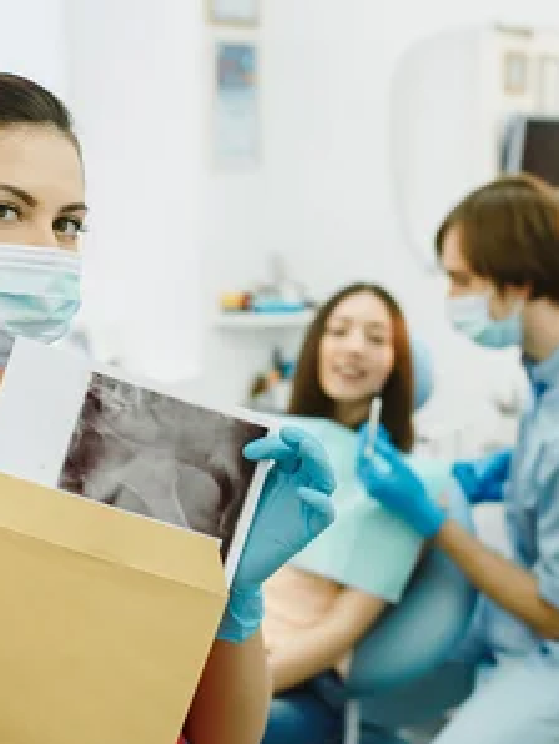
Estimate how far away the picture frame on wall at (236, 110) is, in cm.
354.5
